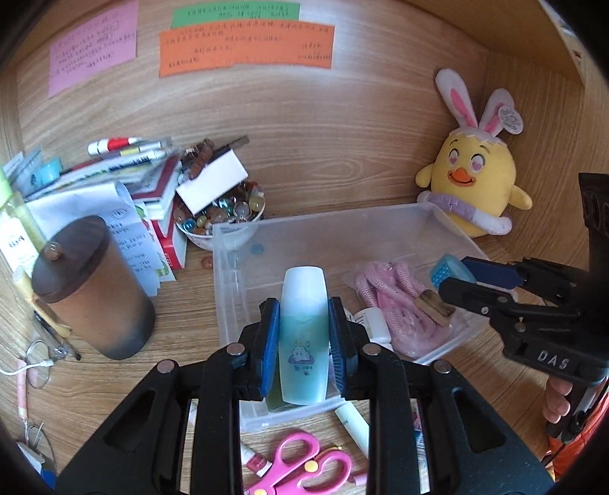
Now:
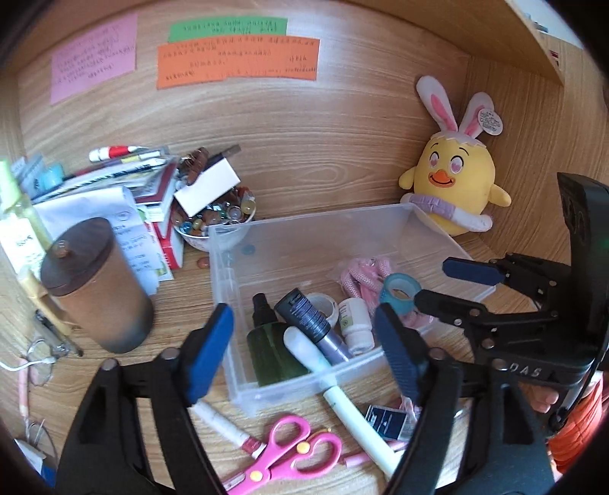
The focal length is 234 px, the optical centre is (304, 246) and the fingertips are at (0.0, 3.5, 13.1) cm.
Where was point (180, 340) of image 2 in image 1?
[182, 347]
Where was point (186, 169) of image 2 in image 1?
[189, 162]
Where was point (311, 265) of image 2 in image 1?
[324, 268]
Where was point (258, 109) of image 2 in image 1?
[268, 99]
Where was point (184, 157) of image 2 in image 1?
[188, 149]
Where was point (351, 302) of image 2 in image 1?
[368, 312]
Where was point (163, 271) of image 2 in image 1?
[165, 272]
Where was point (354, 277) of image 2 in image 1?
[371, 282]
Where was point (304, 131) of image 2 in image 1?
[318, 123]
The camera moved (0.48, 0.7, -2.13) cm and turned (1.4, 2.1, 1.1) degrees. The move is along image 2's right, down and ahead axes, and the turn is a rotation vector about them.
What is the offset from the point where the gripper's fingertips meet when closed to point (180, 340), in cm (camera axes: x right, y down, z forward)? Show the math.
Same point in image 1: (182, 347)
Lens distortion: too large to triangulate
Depth by eye: about 19.9 cm
Right of the camera: about -12.5 cm
Down from the camera: about 9.5 cm
Offset = (right, down, depth) - fingertips = (-12.5, 9.5, 19.9) - (0.0, 3.5, 13.1) = (-12.5, 6.0, 6.8) cm
Between the fingers? no
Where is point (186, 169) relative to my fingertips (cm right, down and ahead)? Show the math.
Same point in image 1: (189, 162)
Lens distortion: too large to triangulate
Depth by eye: about 23.7 cm
Right of the camera: about -13.7 cm
Down from the camera: about -8.9 cm
Offset = (right, down, depth) - fingertips = (-13.7, -8.9, 23.7) - (0.0, 3.5, 13.1) = (-13.7, -12.4, 10.6) cm
Between the fingers? no
